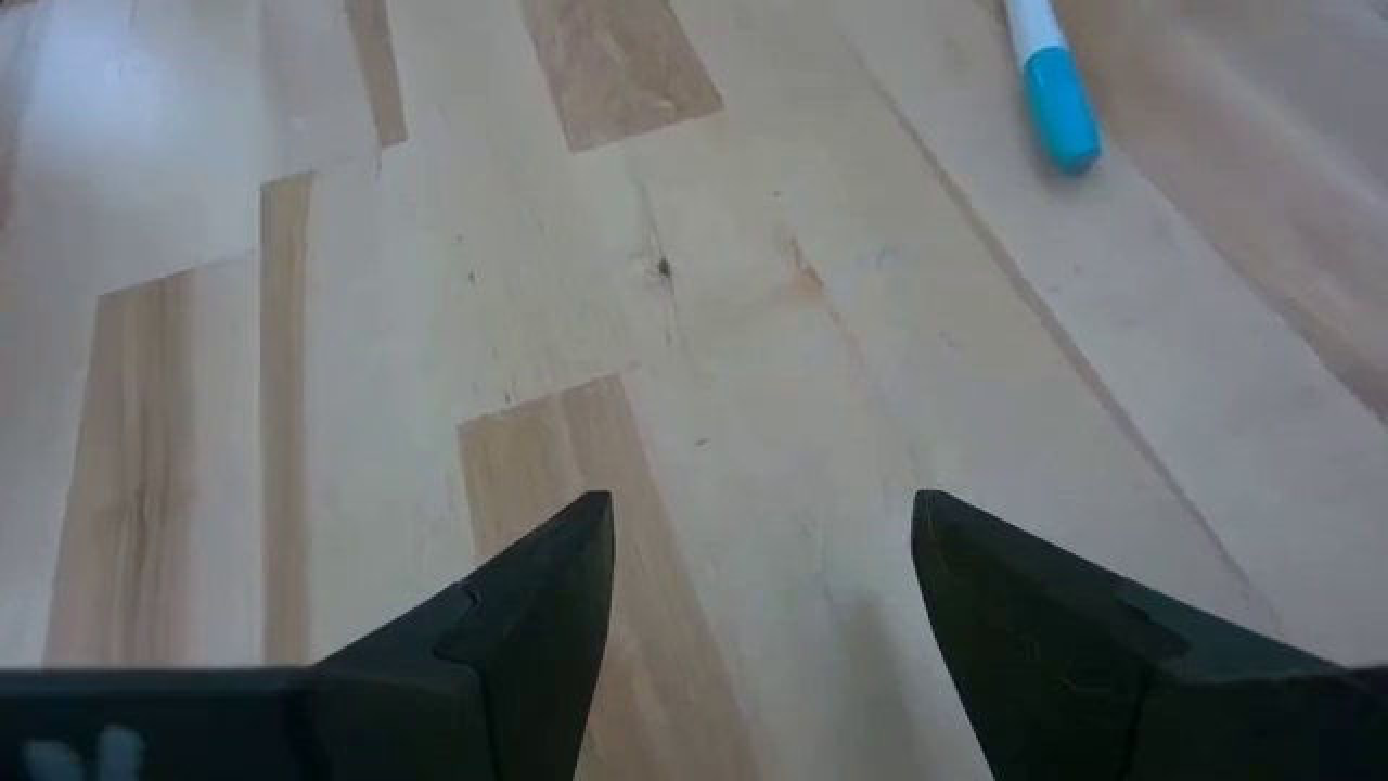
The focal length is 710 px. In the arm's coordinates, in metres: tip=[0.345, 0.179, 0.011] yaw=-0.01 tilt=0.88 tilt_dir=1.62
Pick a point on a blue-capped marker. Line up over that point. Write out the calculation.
Blue-capped marker: at (1063, 116)
Going straight down, the gripper lands at: (765, 567)
Gap right in the picture ~ 0.079 m
Gap up in the picture ~ 0.109 m
Picture right, in the arm's axes = (cos(yaw), sin(yaw)) = (cos(-0.01), sin(-0.01)) = (1.000, -0.010)
Picture up, in the arm's axes = (-sin(yaw), cos(yaw)) = (0.010, 1.000)
Move = gap right * picture right + gap up * picture up = 0.079 * (1.000, -0.010) + 0.109 * (0.010, 1.000) = (0.080, 0.108) m
New position = tip + move = (0.345, 0.179) + (0.080, 0.108) = (0.425, 0.287) m
Distance to move = sqrt(0.080**2 + 0.108**2) = 0.134 m
Already lined up (within 0.02 m)? 0.134 >= 0.02, so no
